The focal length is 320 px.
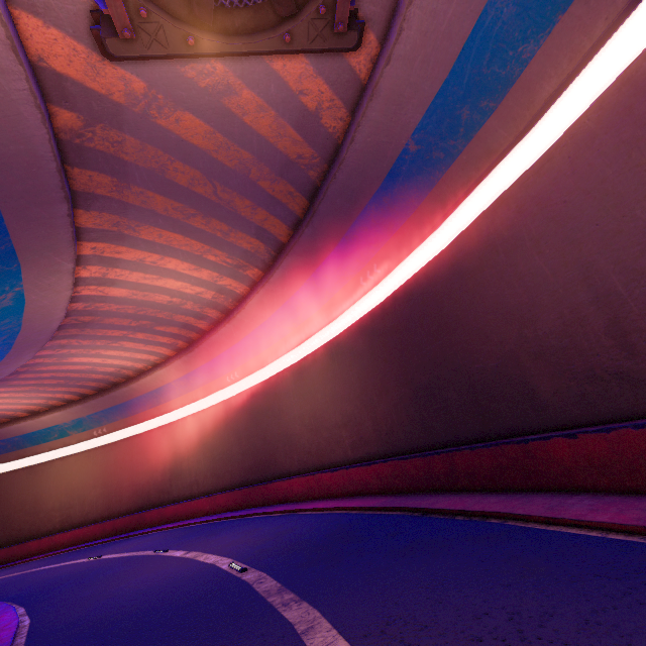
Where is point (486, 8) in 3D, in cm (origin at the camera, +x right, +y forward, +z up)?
(360, 714, 695)

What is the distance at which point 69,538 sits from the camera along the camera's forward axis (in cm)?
2744

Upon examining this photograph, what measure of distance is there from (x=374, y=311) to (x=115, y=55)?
1152cm

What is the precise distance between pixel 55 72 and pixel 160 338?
17010 millimetres

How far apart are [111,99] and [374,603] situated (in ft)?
40.9

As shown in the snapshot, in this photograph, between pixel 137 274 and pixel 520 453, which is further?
pixel 137 274

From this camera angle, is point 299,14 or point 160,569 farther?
point 160,569

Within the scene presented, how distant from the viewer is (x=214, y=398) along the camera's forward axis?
26.1 meters

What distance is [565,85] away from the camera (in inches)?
288

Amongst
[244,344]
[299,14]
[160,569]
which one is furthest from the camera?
[244,344]

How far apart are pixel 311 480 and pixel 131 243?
14.4 meters

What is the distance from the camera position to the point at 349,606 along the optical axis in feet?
17.5

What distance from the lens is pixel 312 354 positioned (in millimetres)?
18703

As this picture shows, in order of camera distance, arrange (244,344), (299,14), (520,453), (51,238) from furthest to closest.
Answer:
1. (244,344)
2. (51,238)
3. (520,453)
4. (299,14)

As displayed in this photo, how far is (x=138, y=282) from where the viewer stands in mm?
15836

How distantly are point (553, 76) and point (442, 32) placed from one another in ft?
8.91

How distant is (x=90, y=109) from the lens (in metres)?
8.36

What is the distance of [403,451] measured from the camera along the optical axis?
13367 millimetres

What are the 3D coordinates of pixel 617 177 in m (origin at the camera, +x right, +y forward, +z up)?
(6.08, 6.68, 3.02)

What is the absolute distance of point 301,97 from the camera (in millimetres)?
9508

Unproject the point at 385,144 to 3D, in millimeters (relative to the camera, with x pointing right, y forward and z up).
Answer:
(1955, 10172, 5610)

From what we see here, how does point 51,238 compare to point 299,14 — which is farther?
point 51,238

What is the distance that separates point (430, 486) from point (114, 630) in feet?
31.3
